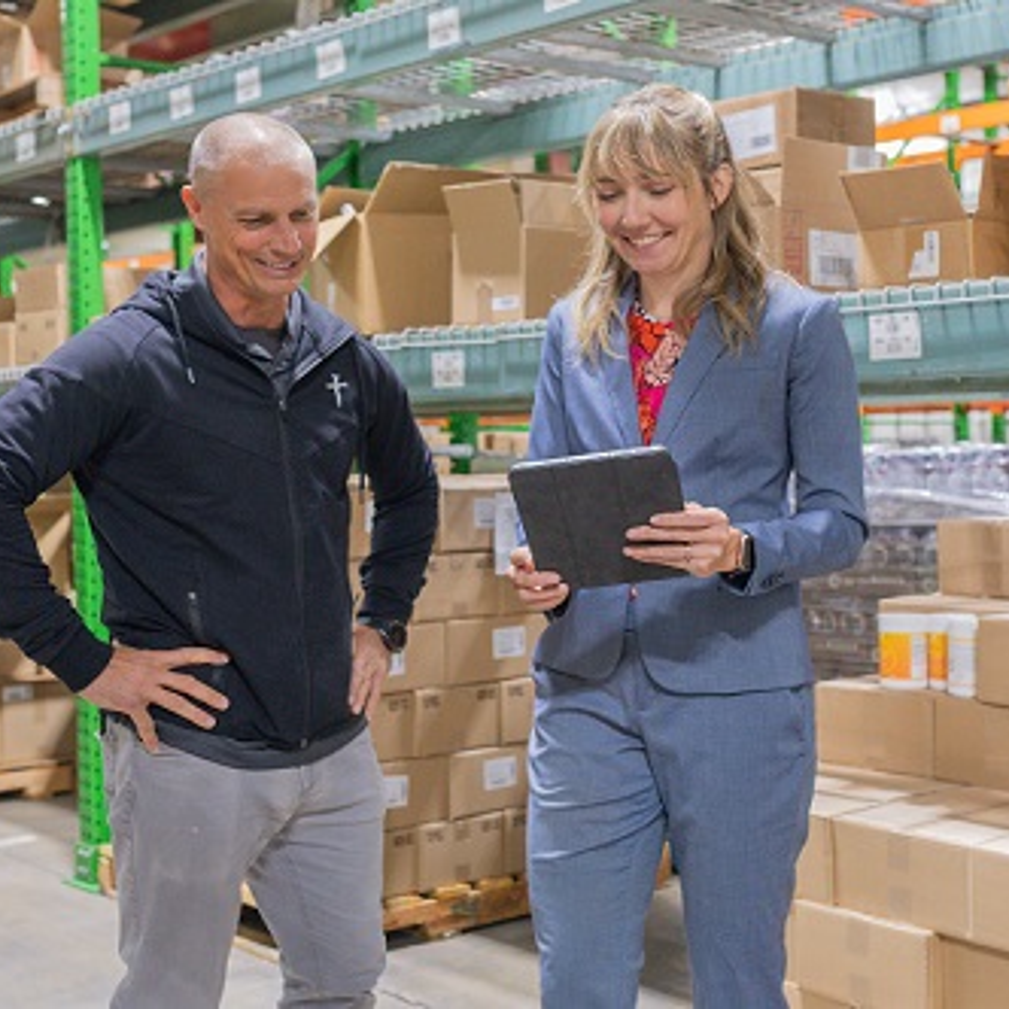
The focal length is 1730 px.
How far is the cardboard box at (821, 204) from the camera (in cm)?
323.8
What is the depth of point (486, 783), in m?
4.64
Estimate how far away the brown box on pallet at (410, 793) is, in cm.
450.2
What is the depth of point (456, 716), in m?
4.56
